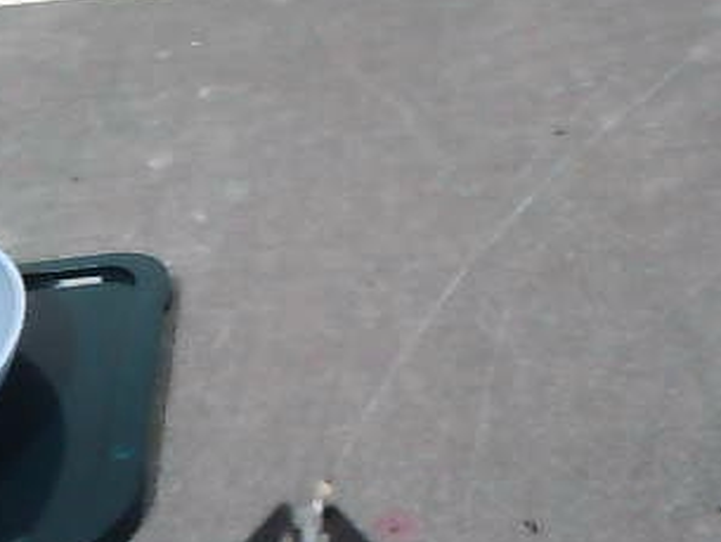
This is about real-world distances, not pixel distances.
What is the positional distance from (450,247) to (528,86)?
16.0 centimetres

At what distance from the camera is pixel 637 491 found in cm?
29.6

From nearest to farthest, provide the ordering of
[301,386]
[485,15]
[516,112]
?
[301,386] → [516,112] → [485,15]

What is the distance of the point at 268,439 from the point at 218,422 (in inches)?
0.75

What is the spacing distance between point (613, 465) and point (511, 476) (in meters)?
0.03

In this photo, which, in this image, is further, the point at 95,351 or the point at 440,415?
the point at 95,351

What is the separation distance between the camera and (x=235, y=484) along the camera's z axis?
12.22 inches

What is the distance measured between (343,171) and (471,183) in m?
0.06

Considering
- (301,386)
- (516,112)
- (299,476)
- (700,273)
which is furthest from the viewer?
(516,112)

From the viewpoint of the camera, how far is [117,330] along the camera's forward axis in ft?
1.23

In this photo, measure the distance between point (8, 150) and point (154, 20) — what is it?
191 mm

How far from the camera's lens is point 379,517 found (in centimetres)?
29.5

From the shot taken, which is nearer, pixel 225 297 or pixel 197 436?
pixel 197 436

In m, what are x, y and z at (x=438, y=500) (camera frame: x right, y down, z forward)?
(0.022, 0.065, 0.298)

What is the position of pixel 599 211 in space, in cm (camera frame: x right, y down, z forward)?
(9.5, -2.3, 43.1)

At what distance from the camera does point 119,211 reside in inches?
18.29

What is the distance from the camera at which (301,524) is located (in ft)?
0.40

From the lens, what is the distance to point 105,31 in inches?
26.63

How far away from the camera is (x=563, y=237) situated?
1.362ft

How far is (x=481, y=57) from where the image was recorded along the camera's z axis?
586 millimetres

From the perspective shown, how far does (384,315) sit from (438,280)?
0.03 meters

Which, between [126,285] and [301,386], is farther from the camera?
[126,285]

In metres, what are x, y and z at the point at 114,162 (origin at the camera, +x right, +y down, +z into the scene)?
(-0.118, -0.052, 0.509)
